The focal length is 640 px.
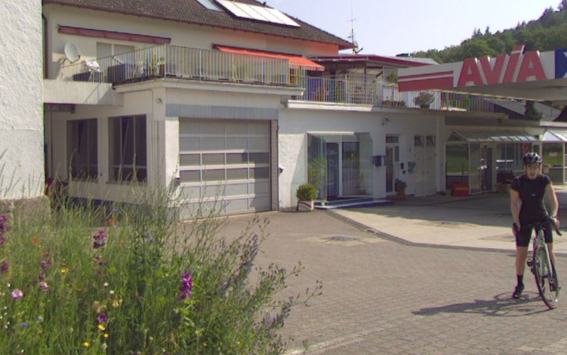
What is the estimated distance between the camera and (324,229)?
1710 centimetres

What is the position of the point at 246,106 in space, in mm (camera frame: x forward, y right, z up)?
(20599, -1215, 2186)

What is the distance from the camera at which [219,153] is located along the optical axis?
66.3ft

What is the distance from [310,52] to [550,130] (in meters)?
15.2

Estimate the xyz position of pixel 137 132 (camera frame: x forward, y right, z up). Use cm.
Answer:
(1933, -452, 133)

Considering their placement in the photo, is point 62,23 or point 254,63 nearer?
point 254,63

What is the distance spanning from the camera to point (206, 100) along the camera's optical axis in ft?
63.3

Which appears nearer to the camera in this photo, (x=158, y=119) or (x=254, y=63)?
(x=158, y=119)

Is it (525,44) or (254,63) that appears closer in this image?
(254,63)

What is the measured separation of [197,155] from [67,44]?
7.38 metres

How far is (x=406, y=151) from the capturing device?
92.6ft

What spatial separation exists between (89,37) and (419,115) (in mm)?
14415

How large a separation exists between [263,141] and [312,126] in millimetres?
2328

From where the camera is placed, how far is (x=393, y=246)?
13.9 metres

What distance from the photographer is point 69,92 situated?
18.1 m

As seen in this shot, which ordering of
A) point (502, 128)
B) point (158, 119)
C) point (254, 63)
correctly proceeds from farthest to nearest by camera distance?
point (502, 128) > point (254, 63) > point (158, 119)

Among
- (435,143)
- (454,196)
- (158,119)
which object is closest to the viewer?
(158,119)

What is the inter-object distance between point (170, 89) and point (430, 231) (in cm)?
795

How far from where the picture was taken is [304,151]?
75.3 feet

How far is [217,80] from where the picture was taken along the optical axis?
63.0ft

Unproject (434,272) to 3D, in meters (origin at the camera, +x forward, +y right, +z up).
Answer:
(10.32, 2.27, -1.39)

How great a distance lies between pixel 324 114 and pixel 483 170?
426 inches

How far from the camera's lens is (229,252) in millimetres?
12504
